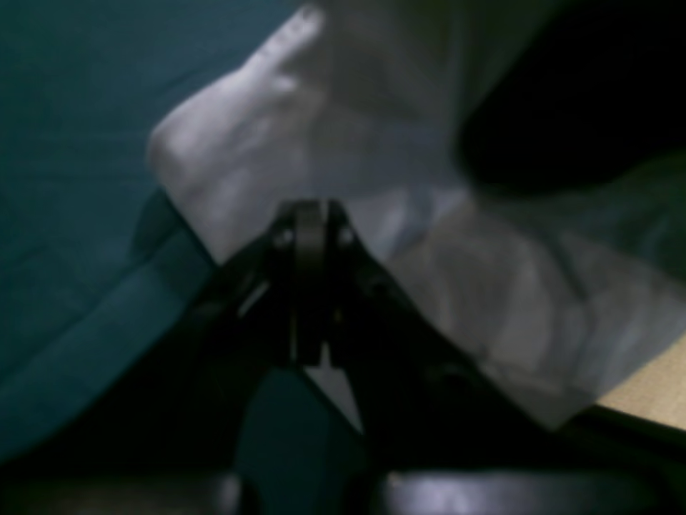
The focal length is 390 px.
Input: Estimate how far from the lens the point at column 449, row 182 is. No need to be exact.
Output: 20 centimeters.
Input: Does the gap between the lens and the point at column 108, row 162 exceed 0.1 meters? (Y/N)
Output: Y.
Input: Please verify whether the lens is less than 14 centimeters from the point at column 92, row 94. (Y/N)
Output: N.
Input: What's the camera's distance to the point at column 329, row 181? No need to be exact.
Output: 19 centimeters.
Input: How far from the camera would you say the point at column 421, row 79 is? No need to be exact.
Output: 20 centimeters.
